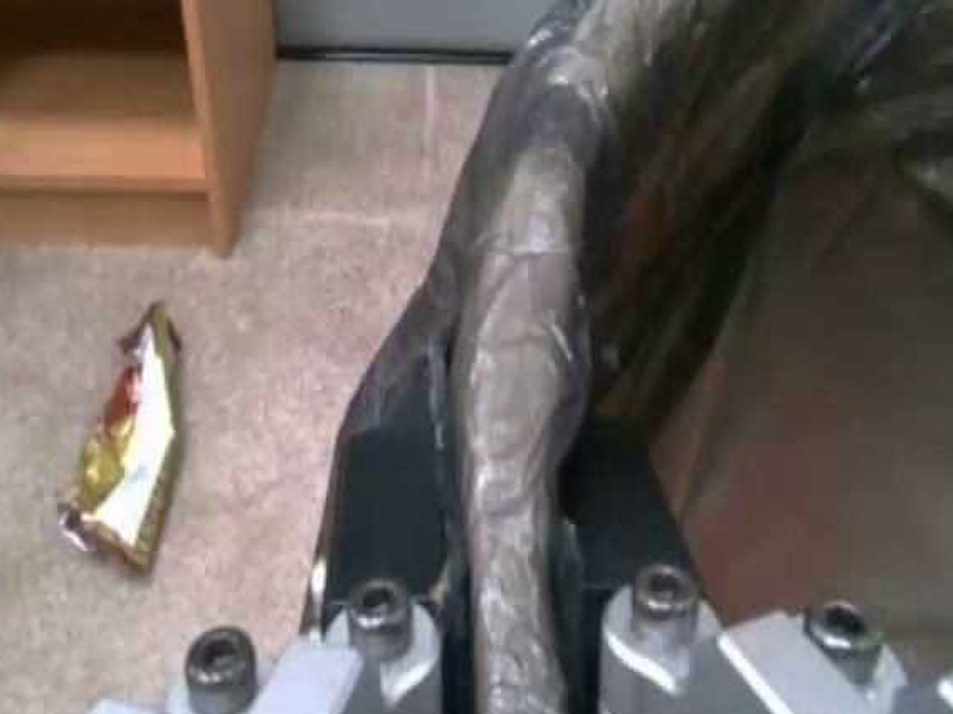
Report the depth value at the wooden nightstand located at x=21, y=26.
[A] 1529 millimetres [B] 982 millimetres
B
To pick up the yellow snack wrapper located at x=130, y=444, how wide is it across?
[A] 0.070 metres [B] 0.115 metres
A
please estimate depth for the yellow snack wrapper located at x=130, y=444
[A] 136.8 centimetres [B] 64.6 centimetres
B
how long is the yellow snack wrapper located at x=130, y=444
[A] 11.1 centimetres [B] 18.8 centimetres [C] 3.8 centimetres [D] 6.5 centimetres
B
